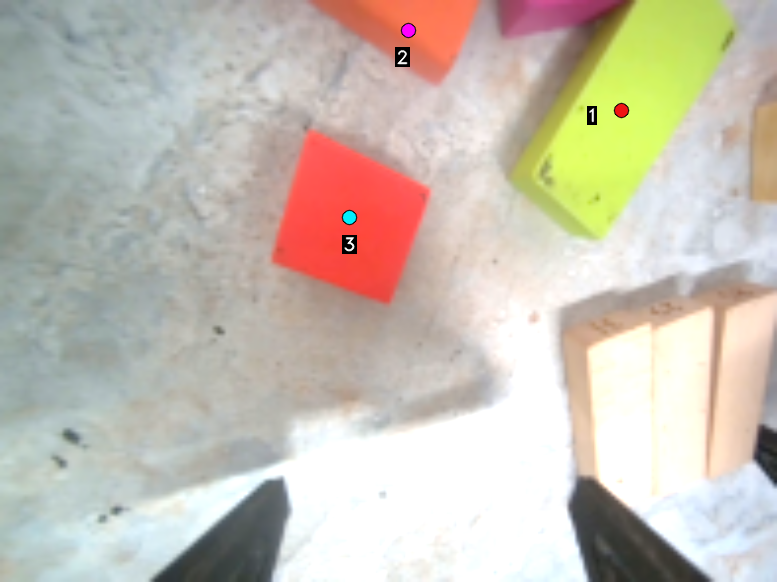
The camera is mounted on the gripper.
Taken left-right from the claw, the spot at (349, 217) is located 1.8 cm left.
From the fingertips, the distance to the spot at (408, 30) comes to 11.0 cm.
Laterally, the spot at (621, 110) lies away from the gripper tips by 5.1 cm right.
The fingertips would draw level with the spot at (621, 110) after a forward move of 3.5 cm.
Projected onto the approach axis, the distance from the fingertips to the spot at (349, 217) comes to 1.7 cm.
